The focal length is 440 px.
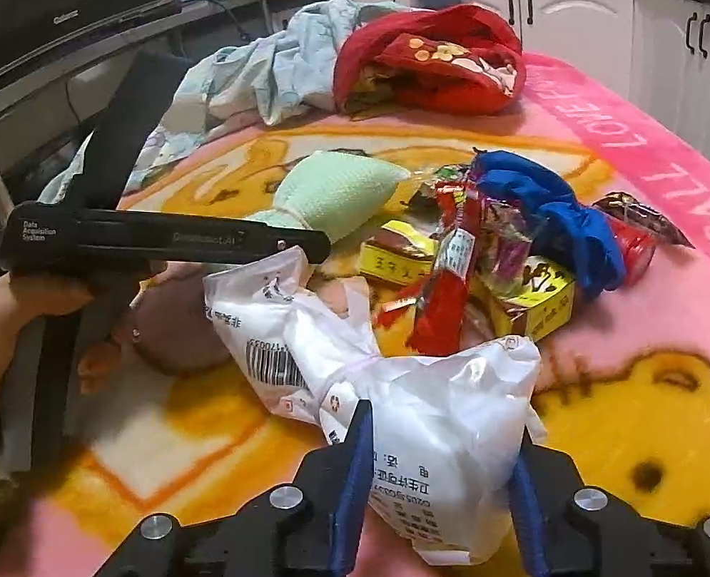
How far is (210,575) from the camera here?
0.220ft

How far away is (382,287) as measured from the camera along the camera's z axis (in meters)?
0.248

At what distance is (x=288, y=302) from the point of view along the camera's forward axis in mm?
175

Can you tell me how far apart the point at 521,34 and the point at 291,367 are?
1.500 meters

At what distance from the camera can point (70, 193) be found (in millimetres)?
164

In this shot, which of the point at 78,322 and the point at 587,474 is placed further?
the point at 78,322

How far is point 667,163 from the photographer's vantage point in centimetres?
29.8

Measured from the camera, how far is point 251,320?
0.561 ft

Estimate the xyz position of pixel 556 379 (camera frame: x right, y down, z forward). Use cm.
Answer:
(8.8, 4.0, 17.5)

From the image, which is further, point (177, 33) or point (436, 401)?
point (177, 33)

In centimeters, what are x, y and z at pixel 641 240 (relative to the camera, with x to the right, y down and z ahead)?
(15.0, -2.8, 19.5)

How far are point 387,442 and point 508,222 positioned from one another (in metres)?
0.122

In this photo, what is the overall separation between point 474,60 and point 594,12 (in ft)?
4.045

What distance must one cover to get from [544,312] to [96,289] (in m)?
0.201

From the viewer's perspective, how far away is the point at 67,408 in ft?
0.612

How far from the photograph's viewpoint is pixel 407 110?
48.1 centimetres

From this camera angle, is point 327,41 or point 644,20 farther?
point 644,20
